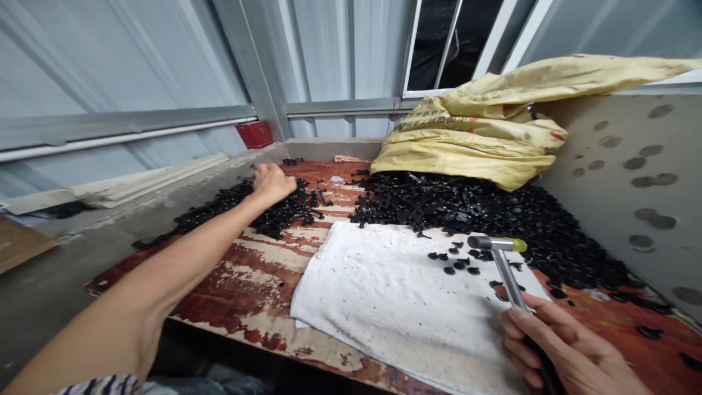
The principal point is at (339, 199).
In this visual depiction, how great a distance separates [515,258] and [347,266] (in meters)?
0.288

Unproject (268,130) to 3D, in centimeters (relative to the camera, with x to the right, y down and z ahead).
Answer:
(-33.7, -43.5, 81.3)

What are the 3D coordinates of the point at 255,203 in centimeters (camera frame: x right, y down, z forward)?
(-13.3, 0.9, 27.2)

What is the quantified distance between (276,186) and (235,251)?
0.224 meters

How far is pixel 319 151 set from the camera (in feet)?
2.802

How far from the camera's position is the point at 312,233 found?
0.406 m

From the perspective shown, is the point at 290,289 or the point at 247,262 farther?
the point at 247,262

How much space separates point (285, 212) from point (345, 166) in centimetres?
46.0

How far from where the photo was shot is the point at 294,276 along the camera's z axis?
0.310 m

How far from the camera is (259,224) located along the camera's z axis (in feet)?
1.326

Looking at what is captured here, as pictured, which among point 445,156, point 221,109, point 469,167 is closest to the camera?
point 469,167

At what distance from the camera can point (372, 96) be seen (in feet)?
2.380

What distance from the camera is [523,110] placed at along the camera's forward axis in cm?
41.7

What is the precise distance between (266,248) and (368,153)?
26.74 inches

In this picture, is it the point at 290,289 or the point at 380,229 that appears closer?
the point at 290,289

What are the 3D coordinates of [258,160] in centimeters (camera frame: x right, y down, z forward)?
(-32.8, -21.1, 69.9)

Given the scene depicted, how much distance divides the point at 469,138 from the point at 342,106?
604mm

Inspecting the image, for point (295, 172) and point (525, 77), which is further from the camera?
point (295, 172)

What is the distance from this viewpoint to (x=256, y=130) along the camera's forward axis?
746 millimetres

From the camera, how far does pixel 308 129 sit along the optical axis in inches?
36.28

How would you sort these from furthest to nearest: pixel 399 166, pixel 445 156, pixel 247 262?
pixel 399 166 → pixel 445 156 → pixel 247 262

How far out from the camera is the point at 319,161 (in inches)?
34.13

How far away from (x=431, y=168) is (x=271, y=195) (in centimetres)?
39.9
